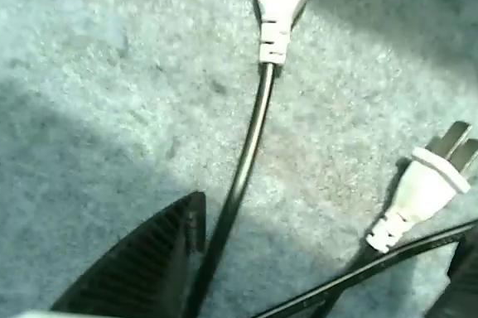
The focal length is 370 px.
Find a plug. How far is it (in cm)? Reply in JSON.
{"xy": [433, 179], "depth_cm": 13.8}
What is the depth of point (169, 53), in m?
0.14
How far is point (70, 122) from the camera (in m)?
0.14
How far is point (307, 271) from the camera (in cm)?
14.1
